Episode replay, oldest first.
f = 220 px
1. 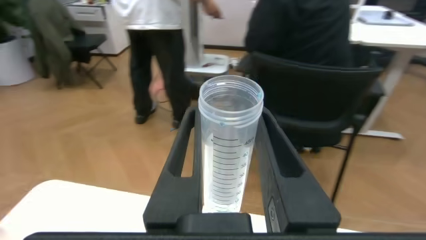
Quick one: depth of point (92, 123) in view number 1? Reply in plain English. About 1.71 m.
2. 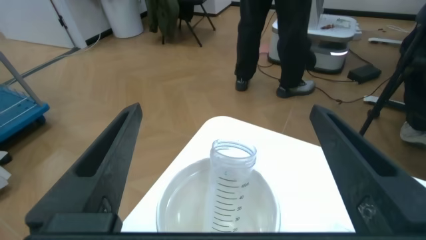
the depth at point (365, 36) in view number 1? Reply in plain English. I'd say 1.19 m.
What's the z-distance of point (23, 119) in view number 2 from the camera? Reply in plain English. 1.28 m, roughly.
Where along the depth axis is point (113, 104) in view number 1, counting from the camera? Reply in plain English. Depth: 1.92 m.
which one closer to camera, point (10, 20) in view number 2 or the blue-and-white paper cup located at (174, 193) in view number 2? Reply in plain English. Closer: the blue-and-white paper cup located at (174, 193) in view number 2
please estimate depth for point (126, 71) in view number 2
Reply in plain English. That's 1.88 m.
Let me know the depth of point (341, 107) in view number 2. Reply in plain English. About 1.35 m from the camera.
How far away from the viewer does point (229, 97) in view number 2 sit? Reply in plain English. That's 1.50 m.
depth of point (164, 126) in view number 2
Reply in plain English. Somewhere near 1.35 m.
